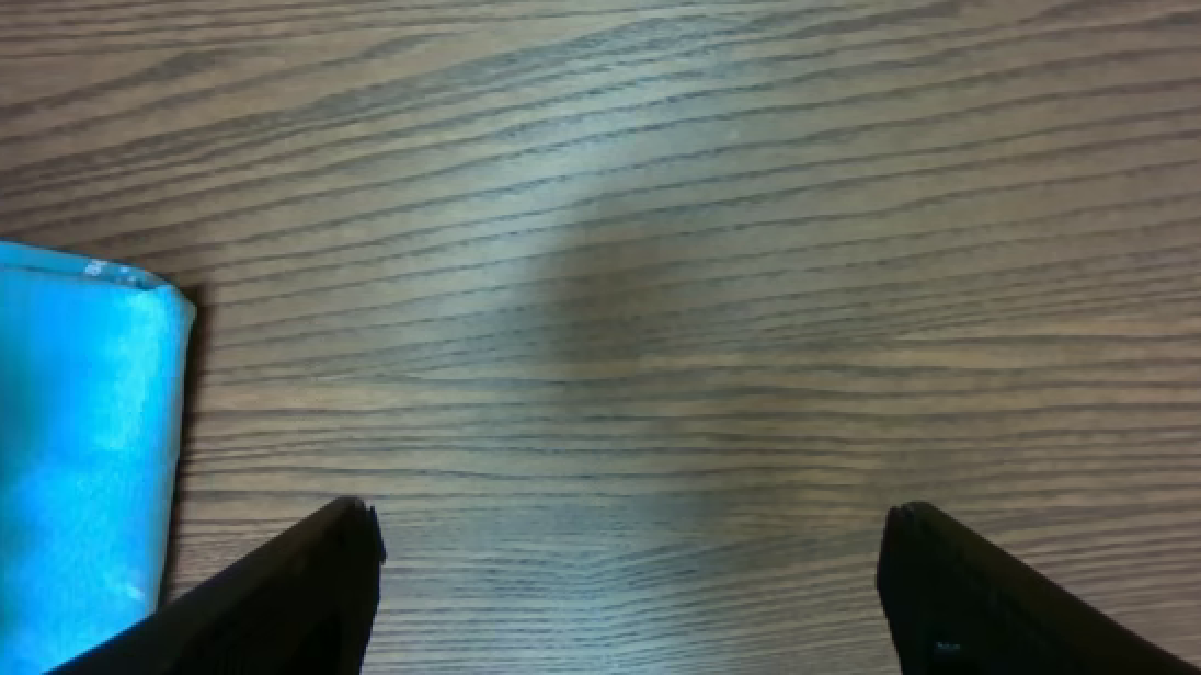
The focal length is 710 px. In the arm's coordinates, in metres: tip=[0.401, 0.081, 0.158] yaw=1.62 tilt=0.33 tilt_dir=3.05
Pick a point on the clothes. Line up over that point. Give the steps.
Clothes: pixel (44, 459)
Going straight down, the gripper lands at: (609, 329)
Gap right in the image ~ -0.191 m
Gap up in the image ~ -0.042 m
Image right, in the arm's axes = (cos(yaw), sin(yaw)) = (cos(1.62), sin(1.62)) = (-0.049, 0.999)
Image up, in the arm's axes = (-sin(yaw), cos(yaw)) = (-0.999, -0.049)
Move = gap right * image right + gap up * image up = -0.191 * (-0.049, 0.999) + (-0.042) * (-0.999, -0.049) = (0.051, -0.189) m
Target = tip + move = (0.401, 0.081) + (0.051, -0.189) = (0.452, -0.108) m
Distance to move = sqrt(0.051**2 + (-0.189)**2) = 0.196 m
Lined up before moving (within 0.02 m)? 0.196 >= 0.02, so no
